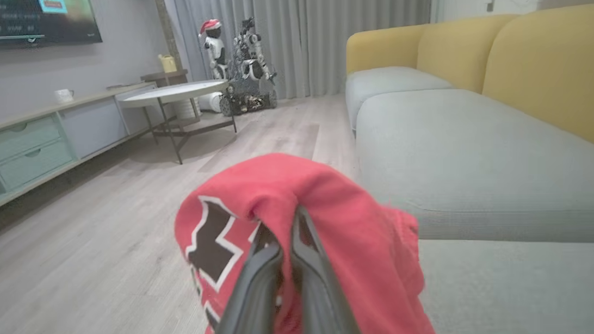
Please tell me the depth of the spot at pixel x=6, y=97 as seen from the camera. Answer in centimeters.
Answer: 151.7 centimeters
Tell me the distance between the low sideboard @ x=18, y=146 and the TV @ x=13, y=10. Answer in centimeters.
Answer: 92.3 centimeters
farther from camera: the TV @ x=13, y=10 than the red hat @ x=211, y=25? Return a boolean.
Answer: false
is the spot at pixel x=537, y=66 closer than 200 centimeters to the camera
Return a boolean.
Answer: true
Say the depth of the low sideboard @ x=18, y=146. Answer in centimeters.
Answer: 131.7 centimeters
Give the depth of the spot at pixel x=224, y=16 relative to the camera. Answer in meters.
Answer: 3.442 meters
